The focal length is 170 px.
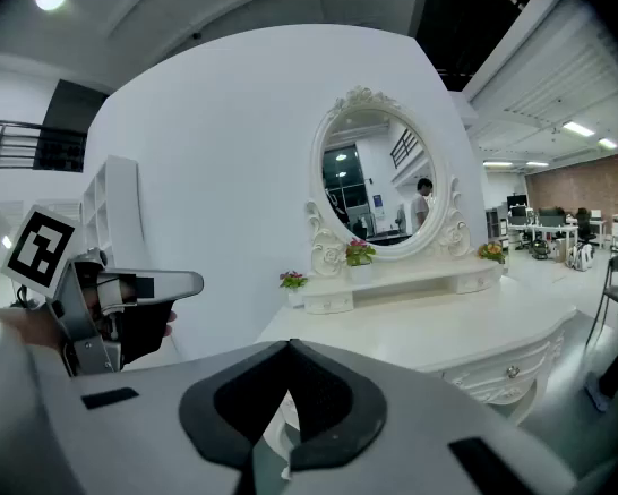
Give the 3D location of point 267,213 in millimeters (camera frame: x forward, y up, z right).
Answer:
(722, 149, -178)

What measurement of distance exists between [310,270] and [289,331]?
11.13 inches

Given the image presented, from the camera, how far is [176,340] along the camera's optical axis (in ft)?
3.06

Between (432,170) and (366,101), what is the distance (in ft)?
1.24

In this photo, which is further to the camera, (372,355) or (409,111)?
(409,111)

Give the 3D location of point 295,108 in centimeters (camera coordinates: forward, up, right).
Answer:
(64.6, 62.1, -4.4)

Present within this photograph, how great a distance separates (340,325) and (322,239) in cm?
32.4

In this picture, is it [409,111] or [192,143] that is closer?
[409,111]

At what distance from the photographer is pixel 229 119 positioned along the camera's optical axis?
2.281 ft

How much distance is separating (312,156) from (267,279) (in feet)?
1.81

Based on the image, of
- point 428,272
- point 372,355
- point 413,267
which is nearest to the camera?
point 372,355

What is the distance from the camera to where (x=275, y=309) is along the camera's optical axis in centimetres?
76.3

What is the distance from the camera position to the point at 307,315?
1.952 ft

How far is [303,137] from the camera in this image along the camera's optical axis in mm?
659

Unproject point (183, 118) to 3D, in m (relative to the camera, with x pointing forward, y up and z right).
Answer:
(0.734, 0.798, -0.729)

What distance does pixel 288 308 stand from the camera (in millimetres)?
679

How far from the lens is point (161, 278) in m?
0.12

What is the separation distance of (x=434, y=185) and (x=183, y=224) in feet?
4.00

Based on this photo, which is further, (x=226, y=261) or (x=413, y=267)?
(x=226, y=261)

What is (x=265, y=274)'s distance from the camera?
0.75 meters

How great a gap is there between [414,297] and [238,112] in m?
1.12

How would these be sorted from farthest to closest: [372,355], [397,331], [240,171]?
[240,171]
[397,331]
[372,355]

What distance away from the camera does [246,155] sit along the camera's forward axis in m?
0.70
